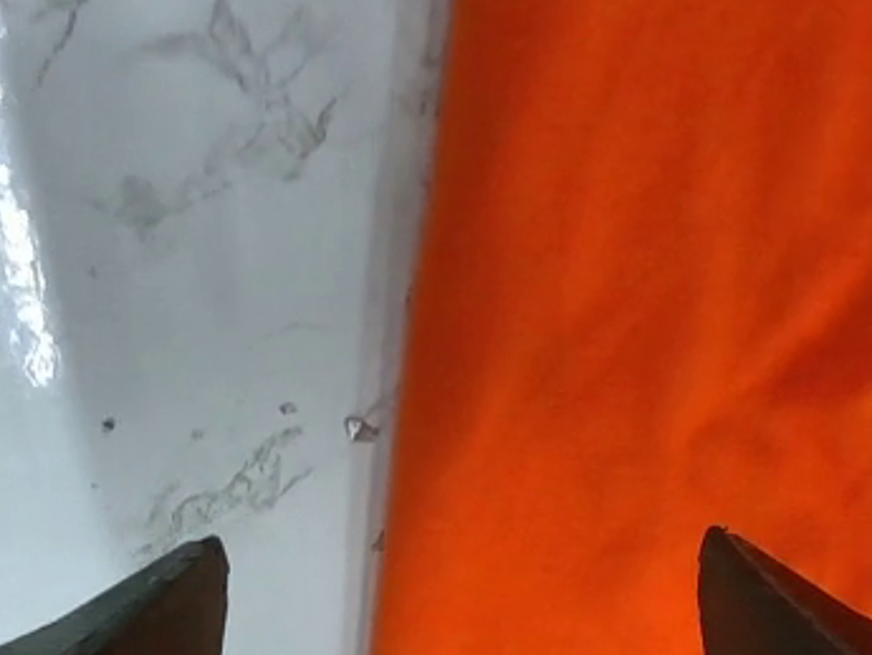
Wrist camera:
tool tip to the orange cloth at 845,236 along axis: 0.06 m
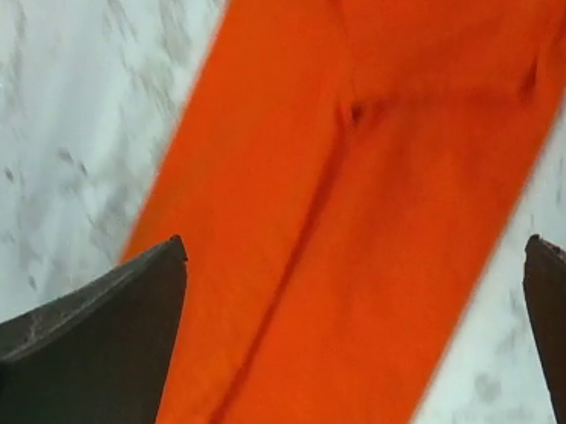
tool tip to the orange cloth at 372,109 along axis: 0.14 m
